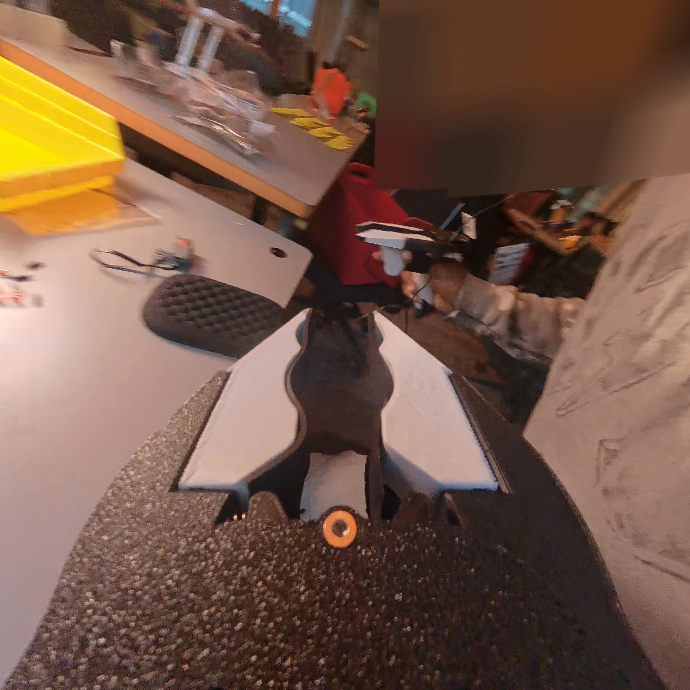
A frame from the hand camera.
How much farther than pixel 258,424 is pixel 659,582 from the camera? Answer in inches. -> 2.9 in.
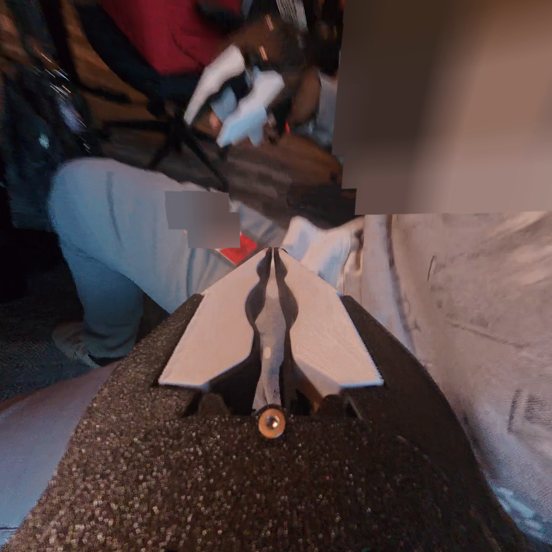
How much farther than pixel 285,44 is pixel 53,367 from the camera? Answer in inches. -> 14.9 in.
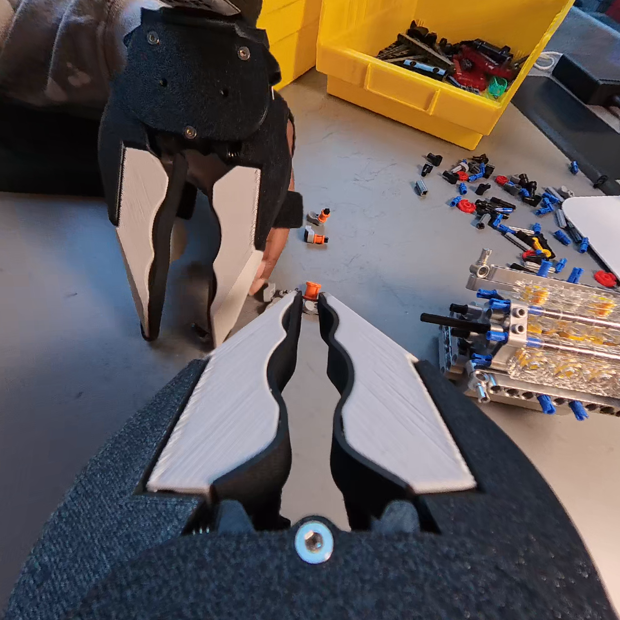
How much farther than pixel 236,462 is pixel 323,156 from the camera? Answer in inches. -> 10.7 in.
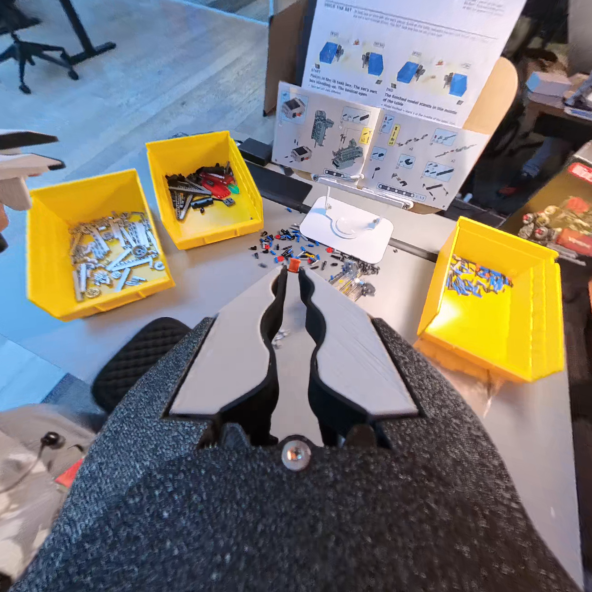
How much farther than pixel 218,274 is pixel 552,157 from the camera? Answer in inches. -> 44.7 in.
